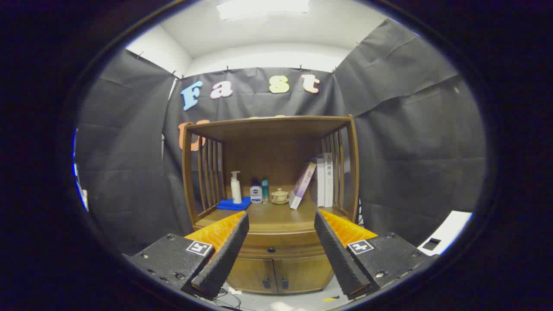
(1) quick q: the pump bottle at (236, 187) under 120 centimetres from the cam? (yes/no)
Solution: yes
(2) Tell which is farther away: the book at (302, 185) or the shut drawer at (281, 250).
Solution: book
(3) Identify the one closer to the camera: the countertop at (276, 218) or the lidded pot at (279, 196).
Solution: countertop
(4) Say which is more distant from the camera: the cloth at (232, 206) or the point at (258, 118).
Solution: cloth at (232, 206)
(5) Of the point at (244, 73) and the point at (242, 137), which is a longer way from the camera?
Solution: point at (244, 73)
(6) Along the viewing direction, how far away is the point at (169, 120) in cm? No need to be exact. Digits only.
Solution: 95
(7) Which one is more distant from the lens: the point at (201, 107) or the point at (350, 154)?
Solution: point at (201, 107)
